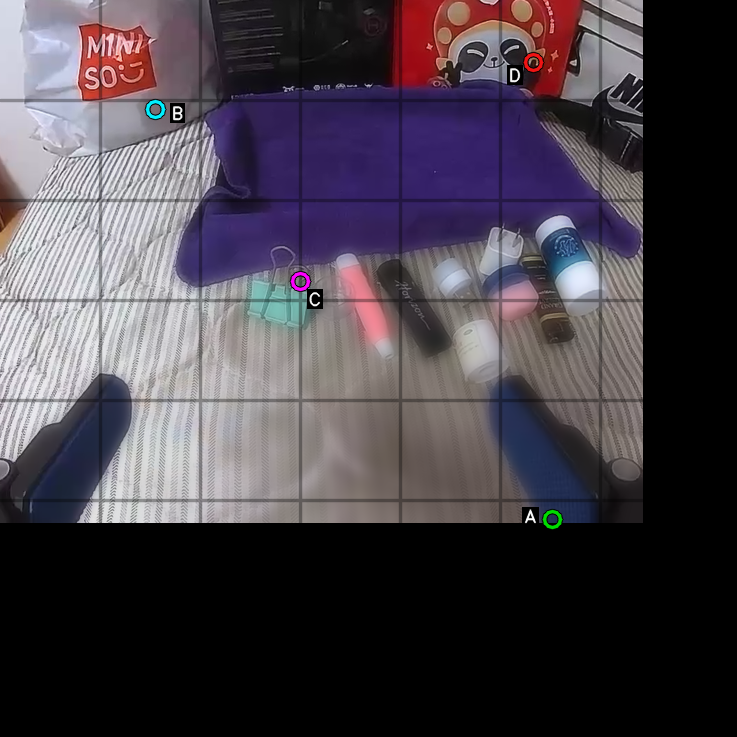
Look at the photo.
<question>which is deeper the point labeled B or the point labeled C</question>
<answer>point labeled B</answer>
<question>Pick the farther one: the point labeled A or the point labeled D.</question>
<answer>point labeled D</answer>
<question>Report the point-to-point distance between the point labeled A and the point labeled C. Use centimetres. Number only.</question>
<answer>26.2</answer>
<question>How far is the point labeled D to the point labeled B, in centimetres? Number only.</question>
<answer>45.9</answer>
